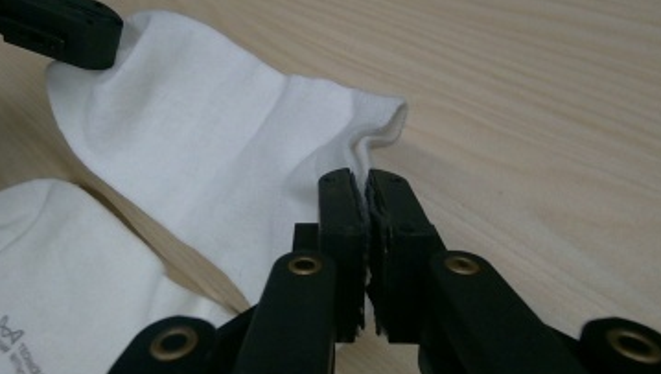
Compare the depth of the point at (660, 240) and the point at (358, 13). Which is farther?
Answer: The point at (358, 13)
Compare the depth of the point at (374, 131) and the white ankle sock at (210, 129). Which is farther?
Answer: The white ankle sock at (210, 129)
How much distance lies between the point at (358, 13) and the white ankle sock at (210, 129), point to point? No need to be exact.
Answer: Approx. 121 mm
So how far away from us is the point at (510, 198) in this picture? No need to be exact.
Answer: Approx. 165 mm
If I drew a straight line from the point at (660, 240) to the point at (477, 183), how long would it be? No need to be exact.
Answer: Approx. 66 mm
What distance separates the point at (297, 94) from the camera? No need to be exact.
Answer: Approx. 162 mm
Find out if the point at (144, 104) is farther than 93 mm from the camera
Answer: Yes
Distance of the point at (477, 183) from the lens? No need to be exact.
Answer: Approx. 171 mm
